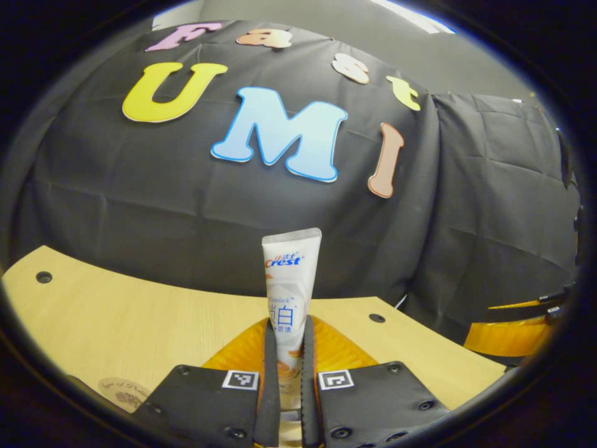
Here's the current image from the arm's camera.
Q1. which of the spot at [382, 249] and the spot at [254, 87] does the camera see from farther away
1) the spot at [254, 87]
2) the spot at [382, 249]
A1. 2)

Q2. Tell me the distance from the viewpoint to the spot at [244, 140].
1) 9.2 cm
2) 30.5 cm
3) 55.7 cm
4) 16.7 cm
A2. 3)

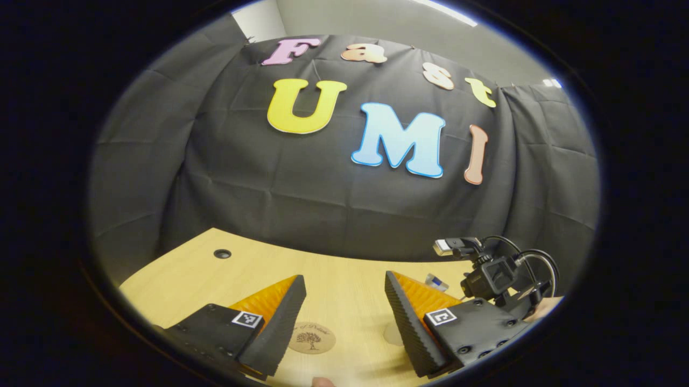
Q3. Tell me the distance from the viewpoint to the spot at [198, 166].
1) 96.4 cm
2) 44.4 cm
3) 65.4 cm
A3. 3)

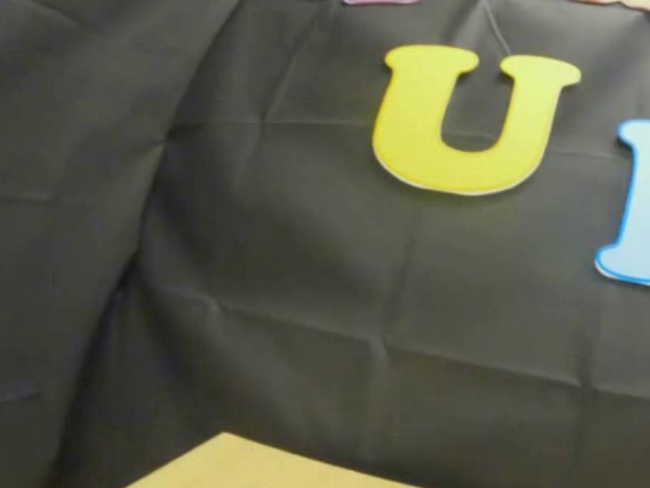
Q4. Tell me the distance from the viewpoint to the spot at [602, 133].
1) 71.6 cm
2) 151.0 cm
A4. 1)

